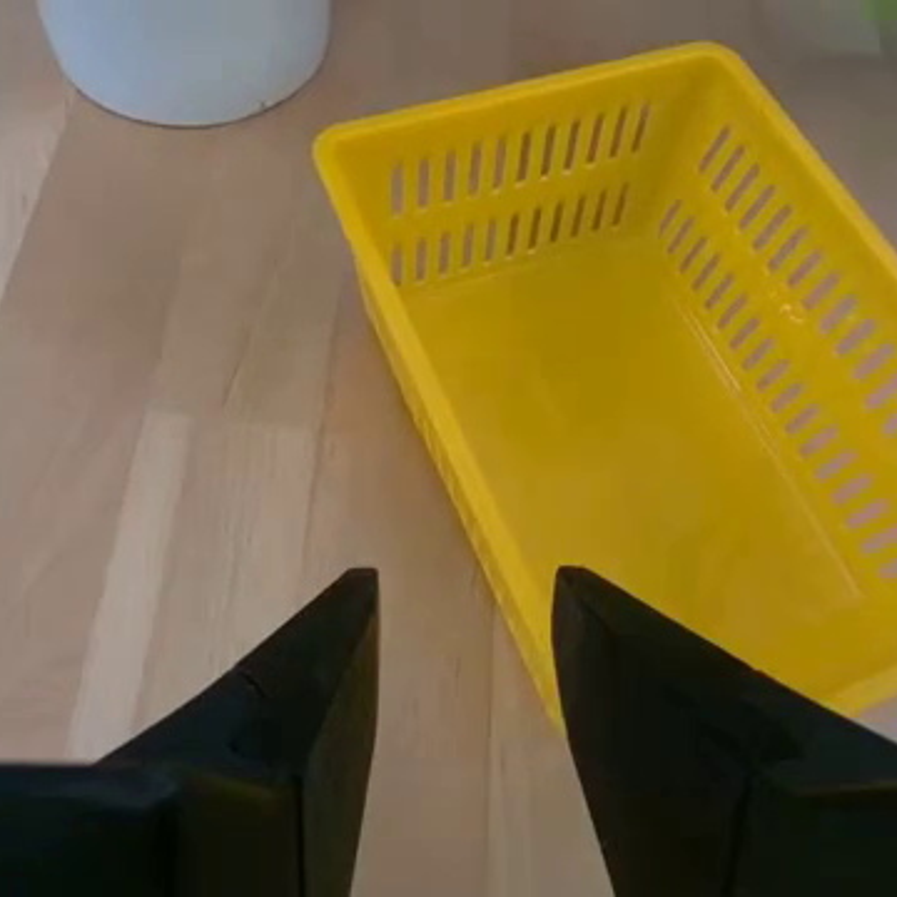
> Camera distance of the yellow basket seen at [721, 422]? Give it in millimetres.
approximately 221 mm
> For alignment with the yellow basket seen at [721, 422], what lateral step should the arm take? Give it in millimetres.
right by 81 mm
